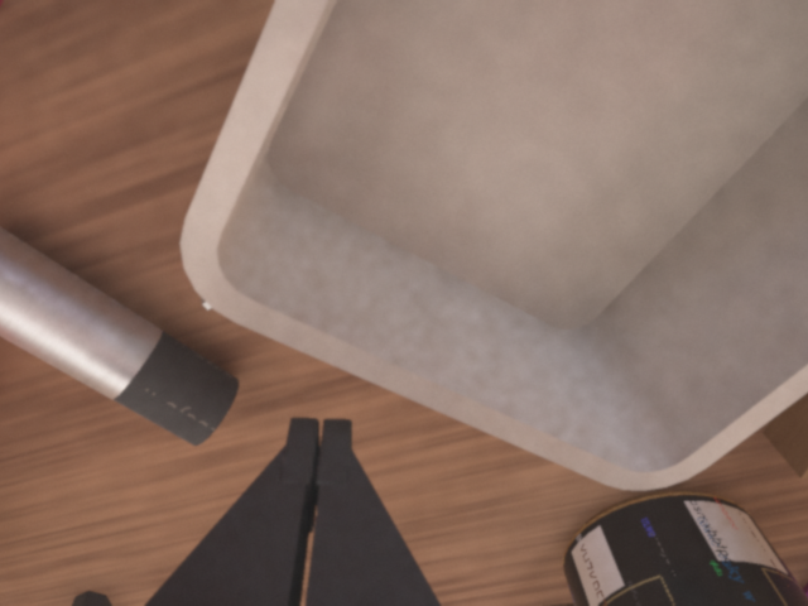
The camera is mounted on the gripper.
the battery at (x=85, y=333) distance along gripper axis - 0.018 meters
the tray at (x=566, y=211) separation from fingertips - 0.076 meters
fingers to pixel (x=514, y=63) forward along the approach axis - 0.037 meters
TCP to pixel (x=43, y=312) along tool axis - 0.017 meters
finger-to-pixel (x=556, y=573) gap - 0.142 meters
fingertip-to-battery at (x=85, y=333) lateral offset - 0.056 meters left
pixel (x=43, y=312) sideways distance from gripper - 0.064 meters left
